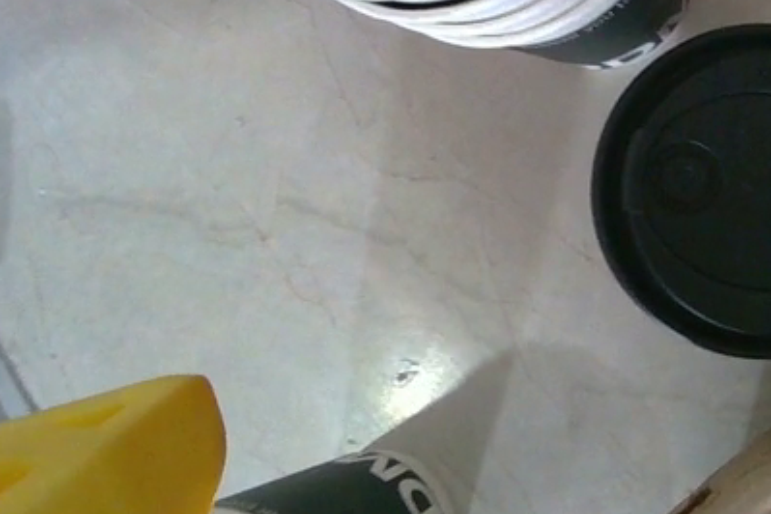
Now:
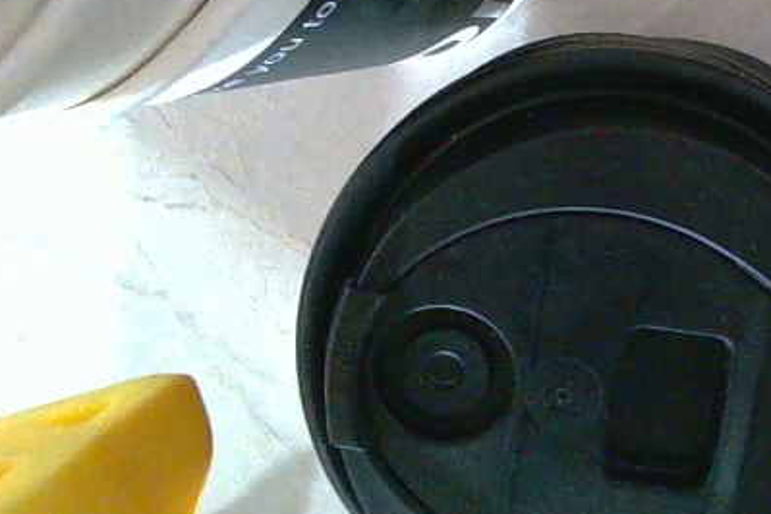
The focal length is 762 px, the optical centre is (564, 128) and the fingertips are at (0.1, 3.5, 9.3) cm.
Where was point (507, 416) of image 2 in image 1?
[718, 200]
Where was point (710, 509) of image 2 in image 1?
out of view
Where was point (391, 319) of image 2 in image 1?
[660, 146]
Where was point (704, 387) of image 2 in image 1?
out of view
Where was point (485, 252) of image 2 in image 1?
[706, 114]
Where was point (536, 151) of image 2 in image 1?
[731, 64]
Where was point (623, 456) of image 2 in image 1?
out of view
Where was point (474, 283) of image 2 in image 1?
[701, 128]
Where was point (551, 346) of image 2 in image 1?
[740, 162]
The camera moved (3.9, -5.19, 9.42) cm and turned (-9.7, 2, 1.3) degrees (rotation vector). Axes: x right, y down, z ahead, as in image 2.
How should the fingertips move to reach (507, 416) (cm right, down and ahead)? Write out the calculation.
Match in image 1: (718, 200)
Lens distortion: small
With the camera's turn undone = (718, 200) rotated by (9.7, -2, -1.3) degrees = (690, 67)
Disparity in y = 67 − 416 = -349 px
Pixels from centre = 67 − 128 = -61 px
Depth = (focal length × move down − pixels from centre × move ahead) ÷ disparity = (762 × (-5.19) − (-61) × 9.42) ÷ (-349) = (-3954.78 − (-574.62)) ÷ (-349) = -3380.16 ÷ (-349) = 9.7 cm
Right of the camera = (x − centre x) × depth ÷ focal length = (507 − 564) × 9.7 ÷ 762 = -0.7 cm
Down from the camera = (y − centre y) × depth ÷ focal length = (416 − 128) × 9.7 ÷ 762 = 3.7 cm
Offset = (right, down, depth) − fingertips = (-0.7, 3.7, 9.7) − (0.1, 3.5, 9.3) = (-0.8, 0.2, 0.4) cm
Would closing now pinch that exact spot? yes
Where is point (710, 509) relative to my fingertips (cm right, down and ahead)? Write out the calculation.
Match in image 1: out of view, so can't triangulate
Depth ≈ 9.7 cm
Right of the camera = (x − centre x) × depth ÷ focal length = (710 − 564) × 9.7 ÷ 762 = 1.9 cm
Down from the camera = (y − centre y) × depth ÷ focal length = (509 − 128) × 9.7 ÷ 762 = 4.8 cm
Offset = (right, down, depth) − fingertips = (1.9, 4.8, 9.7) − (0.1, 3.5, 9.3) = (1.8, 1.3, 0.4) cm
Would closing now pinch that exact spot? maybe
